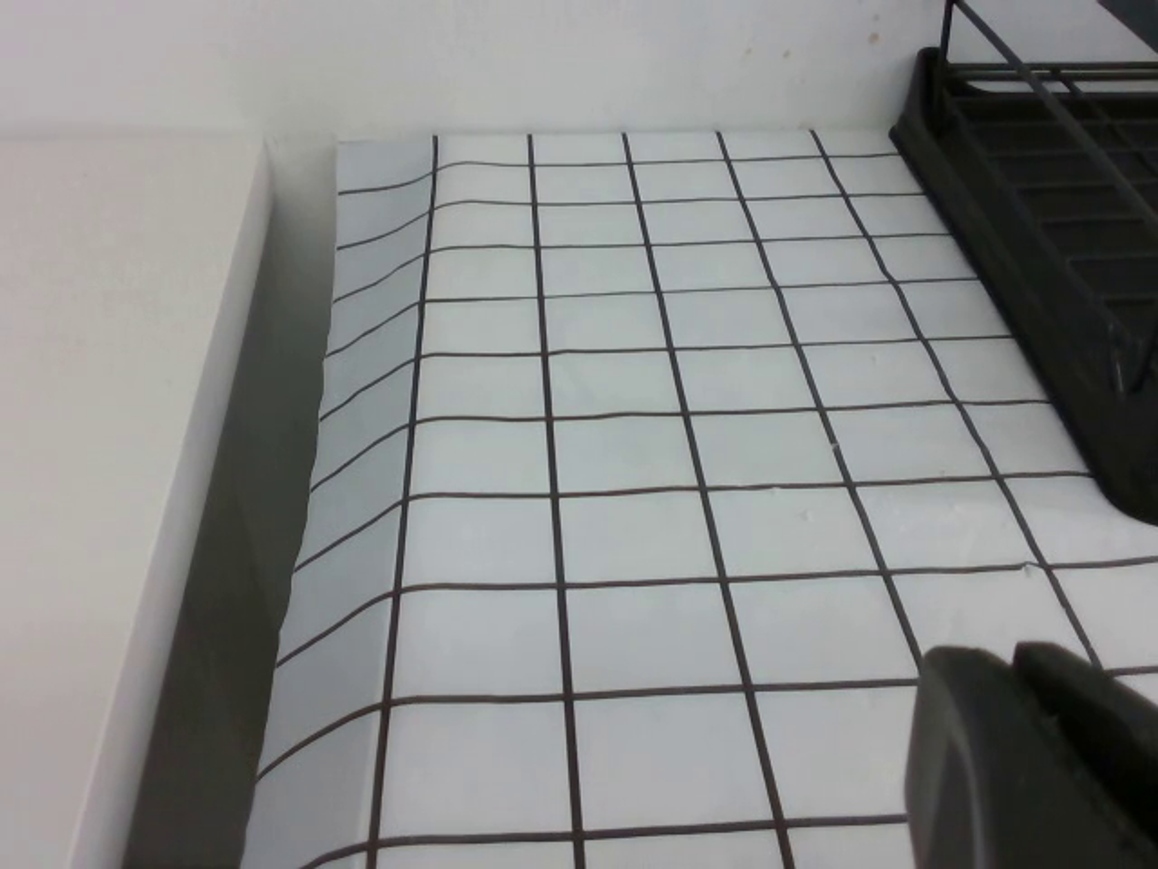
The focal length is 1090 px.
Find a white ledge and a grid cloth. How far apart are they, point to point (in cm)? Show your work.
White ledge: pixel (109, 455), depth ≈ 37.1 cm
Grid cloth: pixel (634, 507), depth ≈ 37.1 cm
Offset in the image plane ≈ 17.7 cm
Depth offset = 37.1 - 37.1 = 0.0 cm
Total distance = √(offset in the image plane² + depth offset²) = √(17.7² + 0.0²) = 17.7 cm
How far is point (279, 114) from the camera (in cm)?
54.0
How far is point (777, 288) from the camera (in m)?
0.474
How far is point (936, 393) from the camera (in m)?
0.425
